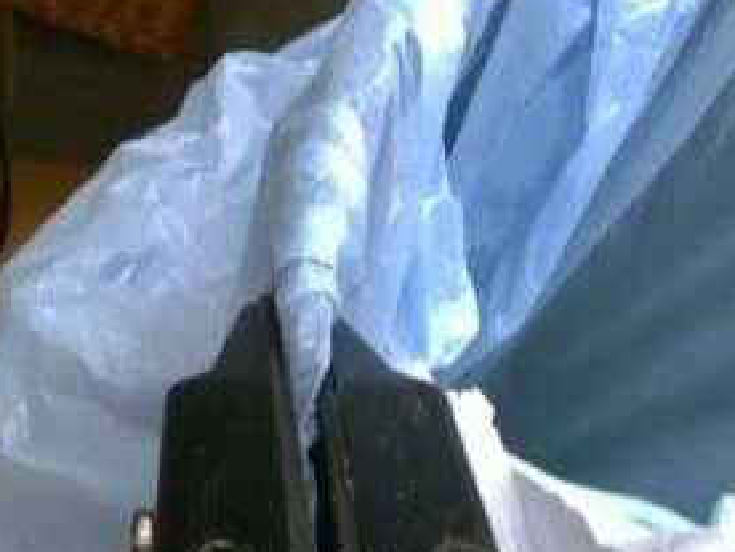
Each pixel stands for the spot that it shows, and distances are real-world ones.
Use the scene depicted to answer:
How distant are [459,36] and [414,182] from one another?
23 mm

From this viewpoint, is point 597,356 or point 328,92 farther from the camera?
point 597,356

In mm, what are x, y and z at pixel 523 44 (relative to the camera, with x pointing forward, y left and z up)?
(194, -32, 37)

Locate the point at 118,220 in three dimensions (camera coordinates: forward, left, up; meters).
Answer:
(0.158, 0.047, 0.008)

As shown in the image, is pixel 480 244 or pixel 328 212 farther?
pixel 480 244

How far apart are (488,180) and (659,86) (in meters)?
0.040

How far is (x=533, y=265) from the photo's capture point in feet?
0.729

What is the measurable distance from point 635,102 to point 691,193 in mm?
31

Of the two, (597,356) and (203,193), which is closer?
(203,193)

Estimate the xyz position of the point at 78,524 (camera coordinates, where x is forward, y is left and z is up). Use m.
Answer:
(0.141, 0.050, -0.032)

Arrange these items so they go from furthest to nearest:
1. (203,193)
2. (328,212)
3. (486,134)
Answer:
(486,134) > (203,193) > (328,212)

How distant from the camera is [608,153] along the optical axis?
211 millimetres

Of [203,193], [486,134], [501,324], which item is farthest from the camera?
[501,324]

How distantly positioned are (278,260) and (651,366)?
0.152 m

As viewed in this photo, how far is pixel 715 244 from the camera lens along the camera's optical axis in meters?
0.232

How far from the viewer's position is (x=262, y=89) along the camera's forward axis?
17.9cm

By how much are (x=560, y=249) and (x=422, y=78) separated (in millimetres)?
71

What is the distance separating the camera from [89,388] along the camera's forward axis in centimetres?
14.3

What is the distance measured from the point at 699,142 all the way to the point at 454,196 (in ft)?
0.196

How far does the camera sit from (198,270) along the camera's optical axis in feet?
0.507

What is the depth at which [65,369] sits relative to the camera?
0.144 metres

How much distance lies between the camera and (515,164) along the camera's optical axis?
20.9 centimetres

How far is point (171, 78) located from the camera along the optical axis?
47.64 inches
